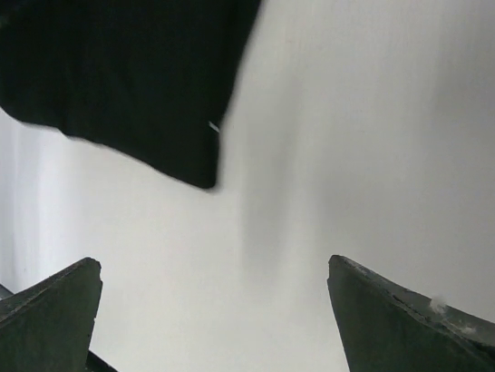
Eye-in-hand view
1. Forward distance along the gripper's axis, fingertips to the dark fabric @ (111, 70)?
0.227m
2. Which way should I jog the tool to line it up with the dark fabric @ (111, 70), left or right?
left
